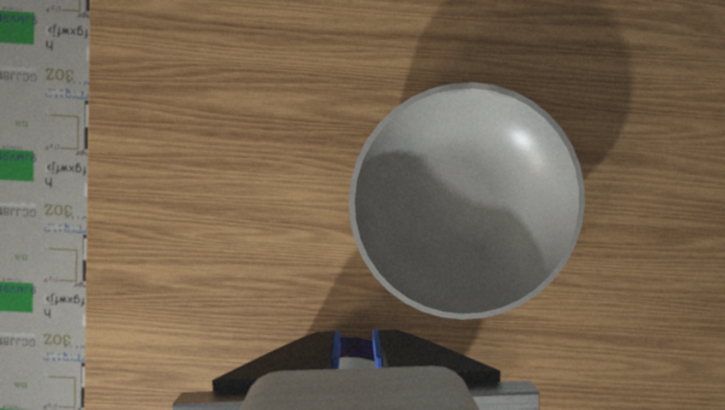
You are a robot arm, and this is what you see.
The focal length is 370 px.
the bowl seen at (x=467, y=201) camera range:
21.7 cm
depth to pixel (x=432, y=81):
21.6 cm
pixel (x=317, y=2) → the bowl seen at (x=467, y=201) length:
14.2 cm
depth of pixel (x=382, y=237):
20.8 cm
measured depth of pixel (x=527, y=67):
21.7 cm
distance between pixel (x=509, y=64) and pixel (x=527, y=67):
1.1 cm
